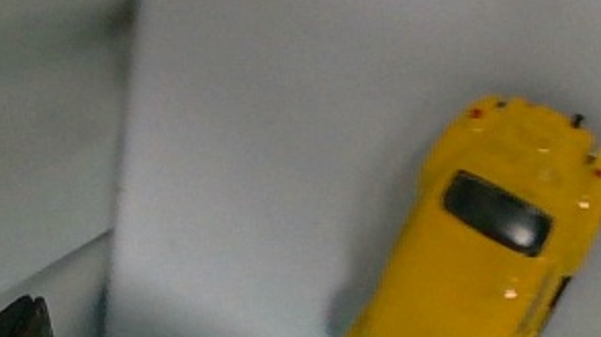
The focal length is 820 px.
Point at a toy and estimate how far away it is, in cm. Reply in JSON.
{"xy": [479, 268], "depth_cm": 19.1}
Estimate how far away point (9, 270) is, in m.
0.246
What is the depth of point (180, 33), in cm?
25.9
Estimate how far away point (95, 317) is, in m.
0.304
